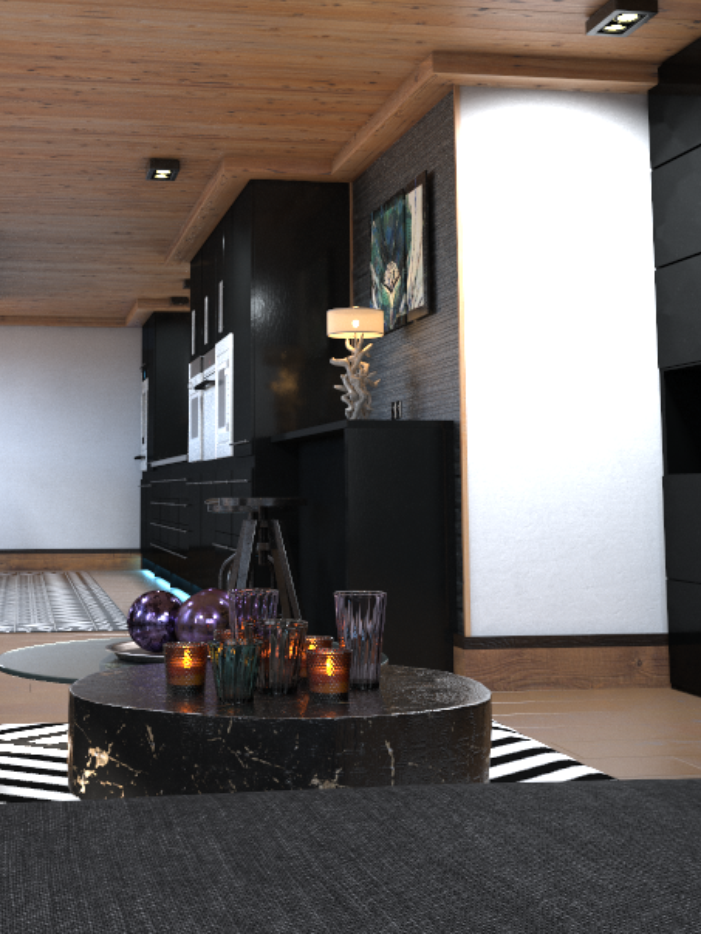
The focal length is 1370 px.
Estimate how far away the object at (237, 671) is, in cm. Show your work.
Opposite edges: (231, 638), (231, 704)
True size ≈ 11.0 cm
Size in pixels = 704 - 638 = 66 px
Depth = focal length · true size / size in pixels = 1370 · 11.0 / 66 = 228.3 cm
